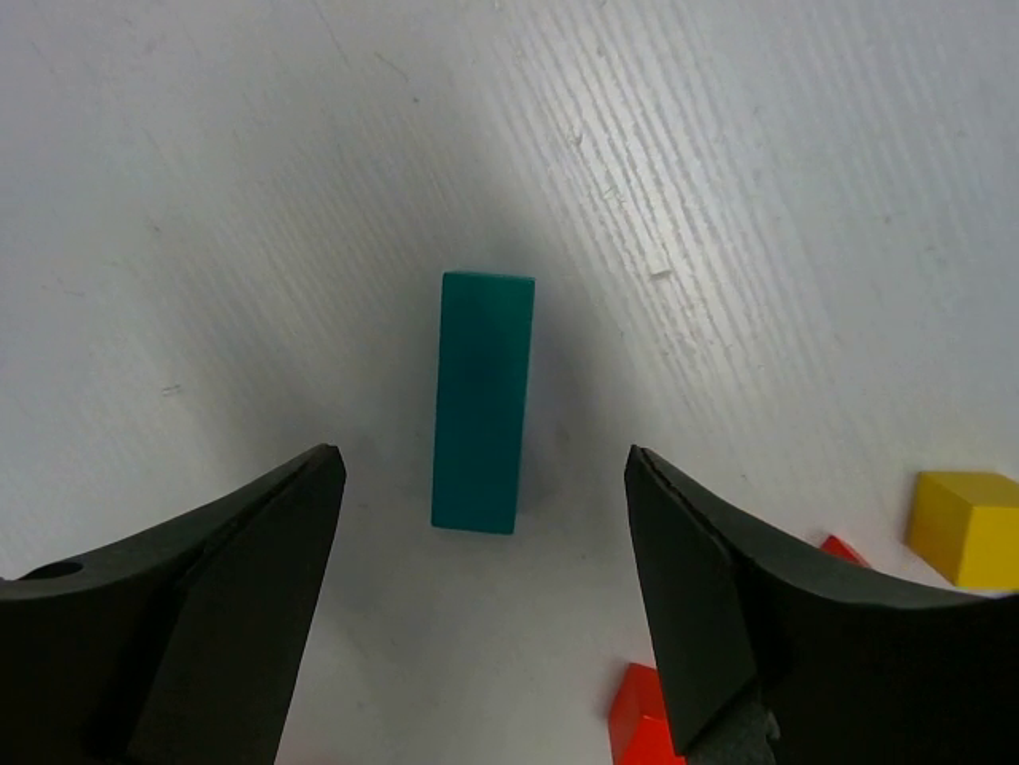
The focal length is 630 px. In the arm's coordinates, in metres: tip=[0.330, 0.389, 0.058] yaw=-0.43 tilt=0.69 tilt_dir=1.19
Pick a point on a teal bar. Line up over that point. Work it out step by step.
Teal bar: pixel (486, 306)
Going straight down, the gripper lands at: (492, 431)
Error right in the image: about -0.002 m
Error up in the image: about 0.035 m
Image right, in the arm's axes = (cos(yaw), sin(yaw)) = (cos(-0.43), sin(-0.43)) = (0.909, -0.417)
Image up, in the arm's axes = (-sin(yaw), cos(yaw)) = (0.417, 0.909)
Move = error right * image right + error up * image up = -0.002 * (0.909, -0.417) + 0.035 * (0.417, 0.909) = (0.013, 0.033) m
Target = tip + move = (0.330, 0.389) + (0.013, 0.033) = (0.343, 0.422) m
Distance to move = sqrt(0.013^2 + 0.033^2) = 0.035 m
Lined up to begin with (within 0.02 m)? 0.035 >= 0.02, so no
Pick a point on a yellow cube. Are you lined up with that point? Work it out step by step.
Yellow cube: pixel (964, 525)
Going straight down, the gripper lands at: (492, 431)
Error right in the image: about 0.129 m
Error up in the image: about -0.022 m
Image right, in the arm's axes = (cos(yaw), sin(yaw)) = (cos(-0.43), sin(-0.43)) = (0.909, -0.417)
Image up, in the arm's axes = (-sin(yaw), cos(yaw)) = (0.417, 0.909)
Move = error right * image right + error up * image up = 0.129 * (0.909, -0.417) + (-0.022) * (0.417, 0.909) = (0.108, -0.074) m
Target = tip + move = (0.330, 0.389) + (0.108, -0.074) = (0.438, 0.315) m
Distance to move = sqrt(0.108^2 + (-0.074)^2) = 0.131 m
Lined up (within 0.02 m)? 0.131 >= 0.02, so no
